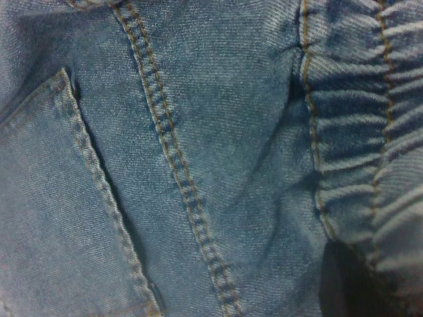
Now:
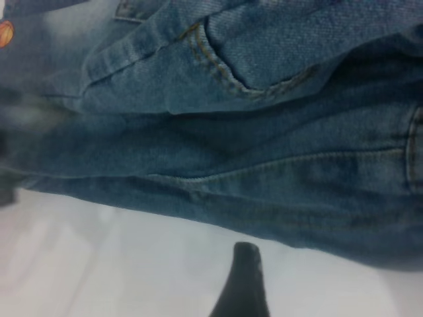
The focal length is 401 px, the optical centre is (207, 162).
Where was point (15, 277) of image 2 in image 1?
out of view
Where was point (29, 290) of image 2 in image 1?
out of view
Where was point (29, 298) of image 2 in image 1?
out of view
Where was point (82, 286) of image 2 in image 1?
out of view
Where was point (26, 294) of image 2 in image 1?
out of view
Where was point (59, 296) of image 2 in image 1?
out of view
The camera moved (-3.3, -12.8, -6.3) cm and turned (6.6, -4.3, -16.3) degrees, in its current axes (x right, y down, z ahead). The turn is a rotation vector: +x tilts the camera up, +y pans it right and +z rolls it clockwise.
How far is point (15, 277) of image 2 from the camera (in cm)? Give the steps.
Same point in image 1: out of view, so can't triangulate
Depth by eye ≈ 41.3 cm
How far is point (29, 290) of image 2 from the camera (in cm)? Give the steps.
Same point in image 1: out of view, so can't triangulate
Depth by eye ≈ 39.6 cm
